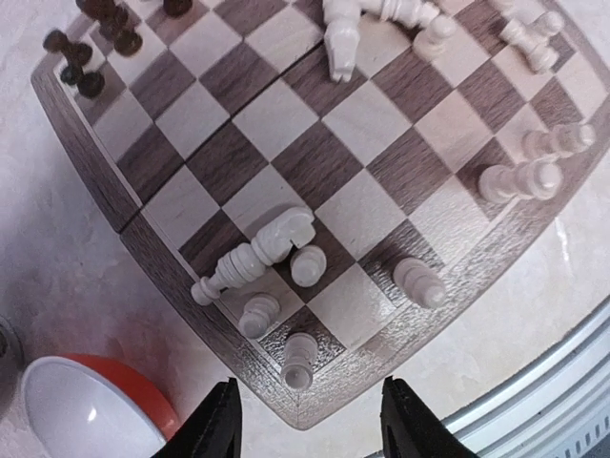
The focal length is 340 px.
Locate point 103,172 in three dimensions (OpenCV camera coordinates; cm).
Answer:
(-10.9, -3.1, 15.7)

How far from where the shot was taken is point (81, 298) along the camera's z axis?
7.49 inches

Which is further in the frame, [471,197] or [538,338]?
[538,338]

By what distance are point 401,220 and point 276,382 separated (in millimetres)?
99

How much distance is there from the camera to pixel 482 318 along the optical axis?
173 mm

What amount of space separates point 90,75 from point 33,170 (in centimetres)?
10.2

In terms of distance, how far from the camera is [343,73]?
0.136m

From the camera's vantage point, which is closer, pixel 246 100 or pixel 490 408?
pixel 246 100

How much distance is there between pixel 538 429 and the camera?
0.562 feet

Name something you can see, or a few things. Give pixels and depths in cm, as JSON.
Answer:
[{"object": "board", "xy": [287, 125], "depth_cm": 14.9}]

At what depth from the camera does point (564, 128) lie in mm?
110

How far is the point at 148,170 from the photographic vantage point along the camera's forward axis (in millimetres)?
155

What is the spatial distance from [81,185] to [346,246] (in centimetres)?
17.3

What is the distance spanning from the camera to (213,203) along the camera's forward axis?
0.153 meters

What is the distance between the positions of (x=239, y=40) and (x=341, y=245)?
0.370 ft

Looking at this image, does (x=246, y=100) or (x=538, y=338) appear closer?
(x=246, y=100)

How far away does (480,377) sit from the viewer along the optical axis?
175 mm

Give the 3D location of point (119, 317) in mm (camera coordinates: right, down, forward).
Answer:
(-119, 56, 189)
